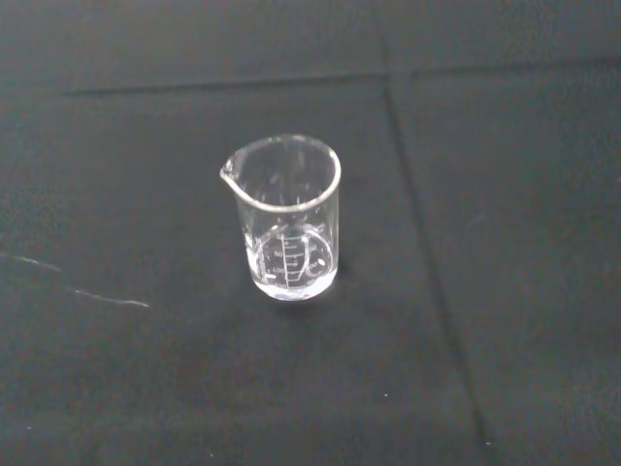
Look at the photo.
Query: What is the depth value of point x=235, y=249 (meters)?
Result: 0.447
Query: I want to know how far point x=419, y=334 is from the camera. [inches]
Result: 15.5
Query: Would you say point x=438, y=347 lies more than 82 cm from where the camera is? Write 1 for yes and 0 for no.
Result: 0
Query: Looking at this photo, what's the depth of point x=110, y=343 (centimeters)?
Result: 39.6
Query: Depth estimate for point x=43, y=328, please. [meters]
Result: 0.406
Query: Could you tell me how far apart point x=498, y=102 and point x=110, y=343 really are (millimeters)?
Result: 397
